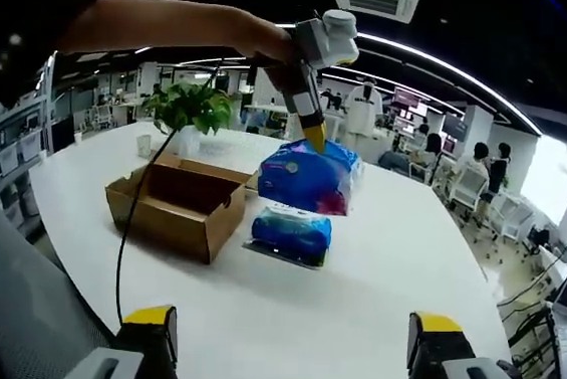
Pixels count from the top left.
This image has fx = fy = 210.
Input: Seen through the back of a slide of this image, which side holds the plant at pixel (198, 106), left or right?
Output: Right.
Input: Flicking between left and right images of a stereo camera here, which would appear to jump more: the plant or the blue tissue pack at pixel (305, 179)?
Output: The blue tissue pack.
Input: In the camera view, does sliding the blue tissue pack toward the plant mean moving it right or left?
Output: Left.
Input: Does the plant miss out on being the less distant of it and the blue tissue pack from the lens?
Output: Yes.
